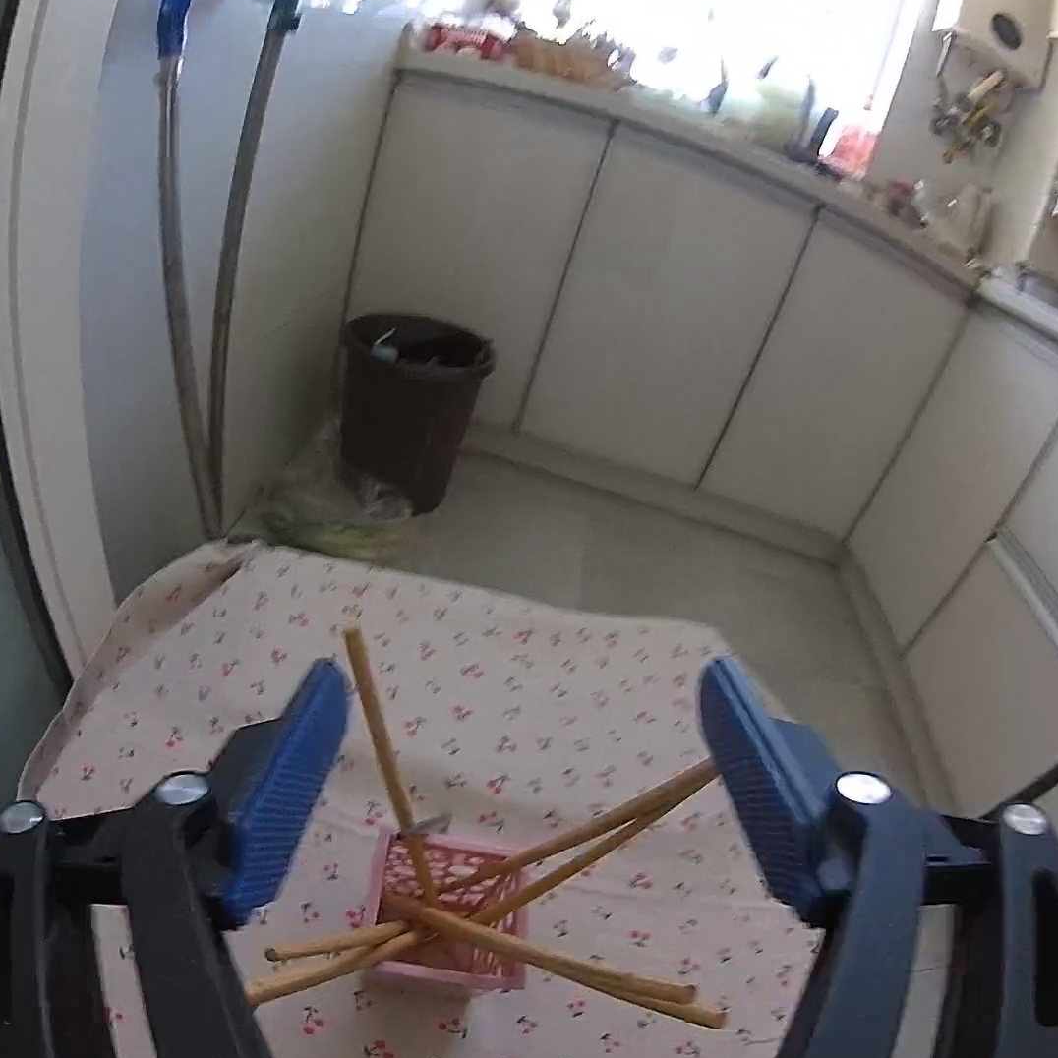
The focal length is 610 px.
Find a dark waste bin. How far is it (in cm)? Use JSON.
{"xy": [415, 373], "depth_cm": 88.4}
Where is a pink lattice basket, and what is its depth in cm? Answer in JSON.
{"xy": [458, 976], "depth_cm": 21.5}
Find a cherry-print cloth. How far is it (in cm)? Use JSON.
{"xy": [524, 715], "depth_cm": 46.7}
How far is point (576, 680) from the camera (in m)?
0.512
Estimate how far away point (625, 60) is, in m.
1.270
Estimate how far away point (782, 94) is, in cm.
111.6
